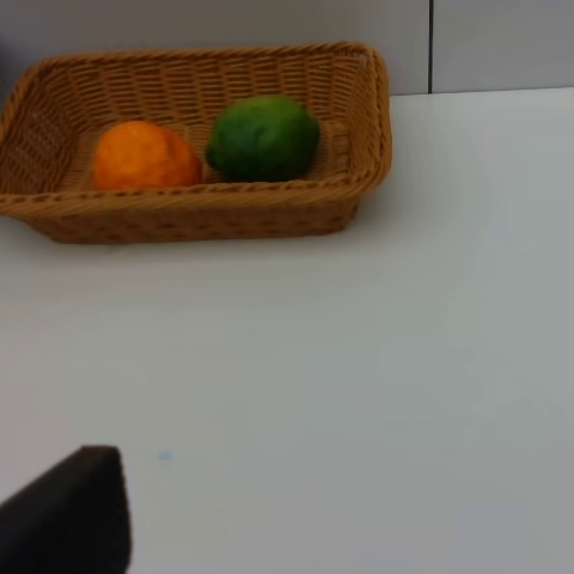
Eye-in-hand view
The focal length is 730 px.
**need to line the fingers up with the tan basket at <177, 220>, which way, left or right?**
left

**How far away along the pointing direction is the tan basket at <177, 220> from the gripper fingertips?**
roughly 405mm

